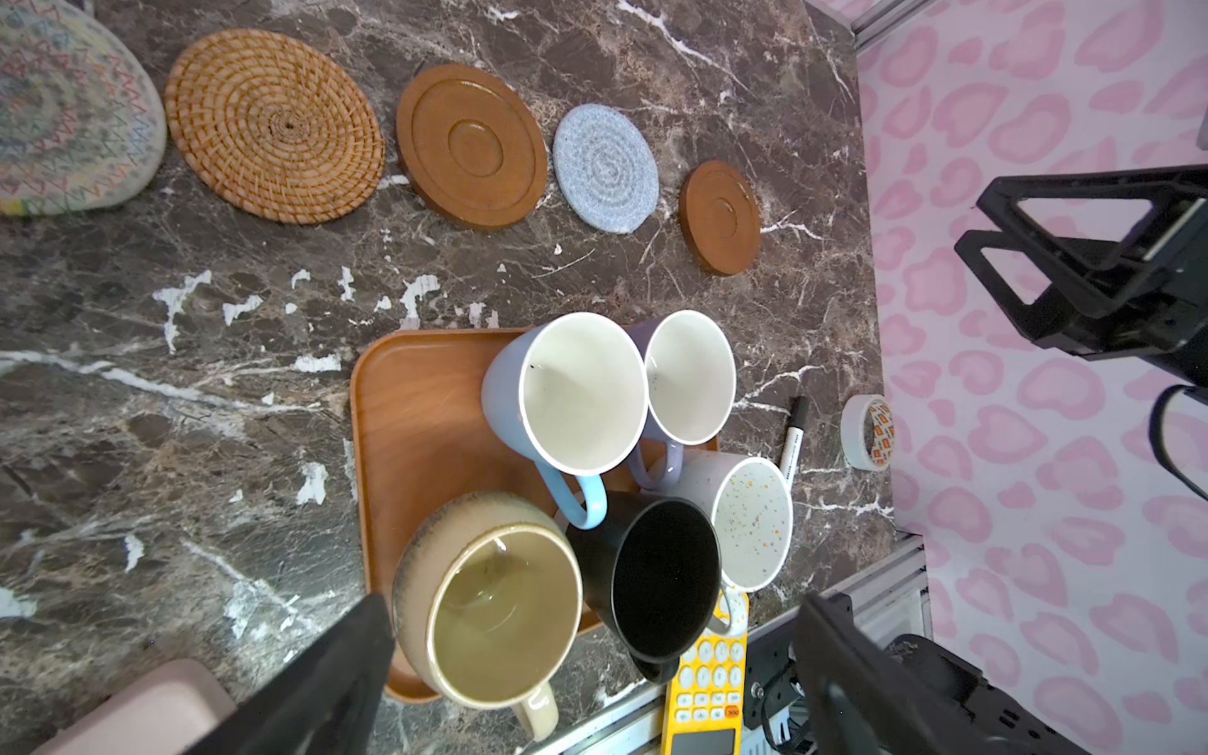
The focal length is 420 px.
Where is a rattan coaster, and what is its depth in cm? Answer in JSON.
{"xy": [270, 116], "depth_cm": 25.0}
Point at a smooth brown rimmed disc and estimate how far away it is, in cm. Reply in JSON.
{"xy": [472, 145], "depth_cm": 31.0}
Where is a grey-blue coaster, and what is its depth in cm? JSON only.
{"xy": [606, 168], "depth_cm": 36.9}
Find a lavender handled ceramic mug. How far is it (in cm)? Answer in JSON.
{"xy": [681, 341], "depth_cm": 32.3}
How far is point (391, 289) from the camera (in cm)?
28.3
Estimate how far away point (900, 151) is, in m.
0.64
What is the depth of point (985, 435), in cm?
57.5
